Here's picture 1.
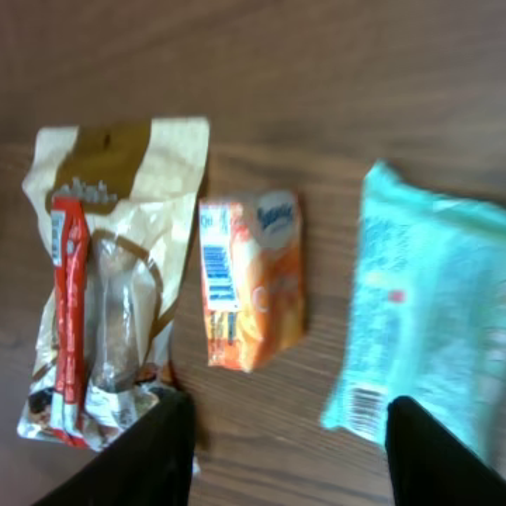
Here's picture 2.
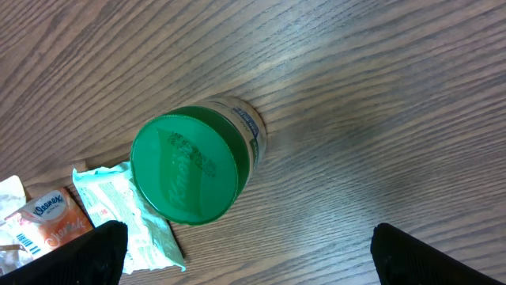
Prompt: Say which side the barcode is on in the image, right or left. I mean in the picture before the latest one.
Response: right

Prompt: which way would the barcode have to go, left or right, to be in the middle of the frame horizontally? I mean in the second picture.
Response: right

